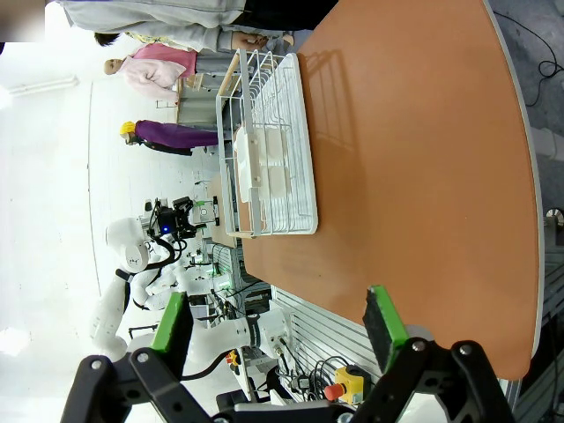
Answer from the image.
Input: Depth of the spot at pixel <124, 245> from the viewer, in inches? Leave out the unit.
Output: 35.4
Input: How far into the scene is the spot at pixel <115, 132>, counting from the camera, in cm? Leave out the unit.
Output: 444.9
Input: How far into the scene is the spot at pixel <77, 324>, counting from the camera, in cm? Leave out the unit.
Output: 390.3
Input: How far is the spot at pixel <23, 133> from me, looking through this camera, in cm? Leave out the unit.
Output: 372.6
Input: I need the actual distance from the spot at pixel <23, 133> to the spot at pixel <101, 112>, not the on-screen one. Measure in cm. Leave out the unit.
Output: 140.8
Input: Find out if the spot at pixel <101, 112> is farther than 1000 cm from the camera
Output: No.
